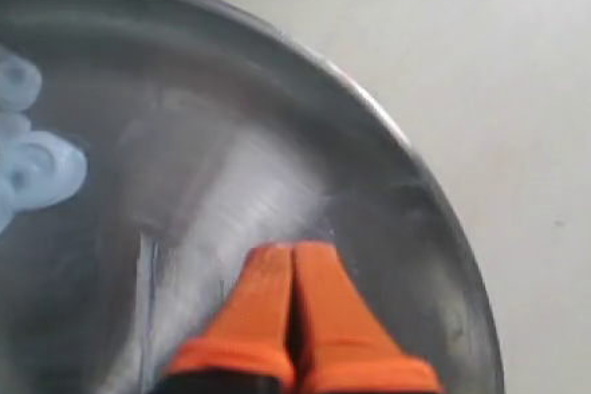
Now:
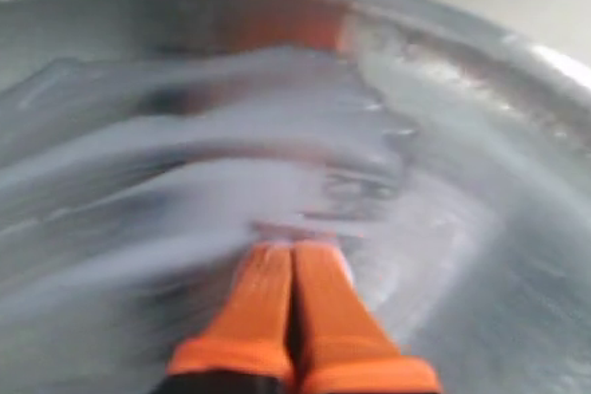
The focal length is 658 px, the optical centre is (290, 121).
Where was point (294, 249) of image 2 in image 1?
moved
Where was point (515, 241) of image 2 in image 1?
[252, 136]
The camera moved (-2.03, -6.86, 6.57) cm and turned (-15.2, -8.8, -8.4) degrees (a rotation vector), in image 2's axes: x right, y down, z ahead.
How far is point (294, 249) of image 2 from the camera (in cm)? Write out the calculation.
In image 1: it moved, so can't triangulate
Depth ≈ 11.2 cm
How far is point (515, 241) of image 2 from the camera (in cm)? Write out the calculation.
In image 1: (252, 136)
Lens distortion: small
With the camera's turn undone = (252, 136) rotated by (15.2, 8.8, 8.4) degrees = (365, -40)
Disparity in y = -40 - 241 = -281 px
Pixels from centre = -40 - 121 = -161 px
Depth = (focal length * move down - pixels from centre * move ahead) / disparity = (658 * (-6.86) - (-161) * 6.57) / (-281) = (-4513.88 - (-1057.77)) / (-281) = -3456.11 / (-281) = 12.3 cm
